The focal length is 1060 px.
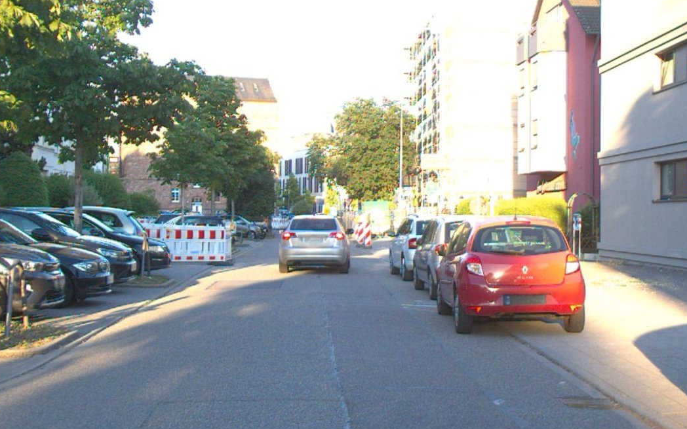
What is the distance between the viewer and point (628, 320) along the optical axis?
15366mm

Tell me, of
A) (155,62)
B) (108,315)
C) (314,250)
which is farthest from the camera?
(314,250)

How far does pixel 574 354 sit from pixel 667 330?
9.01ft

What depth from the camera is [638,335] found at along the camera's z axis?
44.7ft

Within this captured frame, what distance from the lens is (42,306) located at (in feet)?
47.5

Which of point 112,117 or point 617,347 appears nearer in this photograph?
point 617,347

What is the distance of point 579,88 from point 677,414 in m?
42.7

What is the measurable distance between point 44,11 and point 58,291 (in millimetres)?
3881

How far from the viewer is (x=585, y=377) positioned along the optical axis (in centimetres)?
1047

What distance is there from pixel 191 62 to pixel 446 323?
1032 cm

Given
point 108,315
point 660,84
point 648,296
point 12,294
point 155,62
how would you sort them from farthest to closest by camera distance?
1. point 660,84
2. point 155,62
3. point 648,296
4. point 108,315
5. point 12,294

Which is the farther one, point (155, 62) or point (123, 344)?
point (155, 62)

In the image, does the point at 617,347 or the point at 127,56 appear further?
the point at 127,56

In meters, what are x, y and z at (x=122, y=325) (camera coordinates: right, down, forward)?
(-3.16, 1.52, 15.18)

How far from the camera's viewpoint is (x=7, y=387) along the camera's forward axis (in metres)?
9.90

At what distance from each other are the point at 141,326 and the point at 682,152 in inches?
690

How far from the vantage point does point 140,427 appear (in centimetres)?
793

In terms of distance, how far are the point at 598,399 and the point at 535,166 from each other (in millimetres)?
44038

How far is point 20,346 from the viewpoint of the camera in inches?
468

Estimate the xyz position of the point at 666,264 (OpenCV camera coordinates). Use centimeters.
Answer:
(877, 128, 2874)

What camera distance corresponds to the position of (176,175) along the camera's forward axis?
4060cm

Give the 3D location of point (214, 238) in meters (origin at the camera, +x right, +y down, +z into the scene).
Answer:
(-3.86, 0.67, 31.61)

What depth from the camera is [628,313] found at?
16.4m
